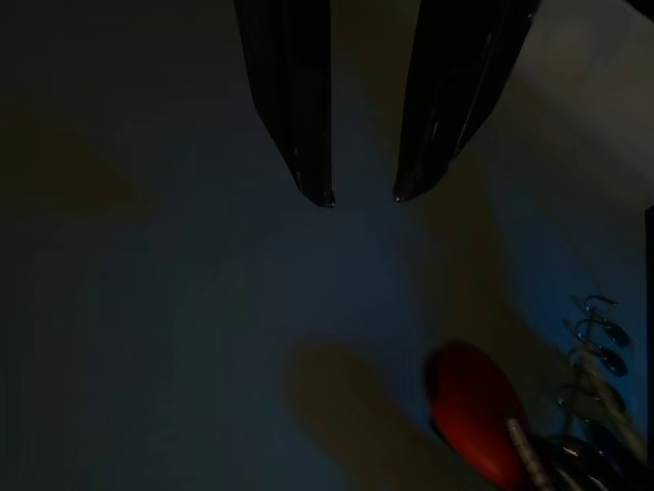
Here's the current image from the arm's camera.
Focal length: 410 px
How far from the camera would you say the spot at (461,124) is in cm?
8
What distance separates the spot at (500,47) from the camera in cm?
7
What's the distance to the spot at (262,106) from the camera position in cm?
8
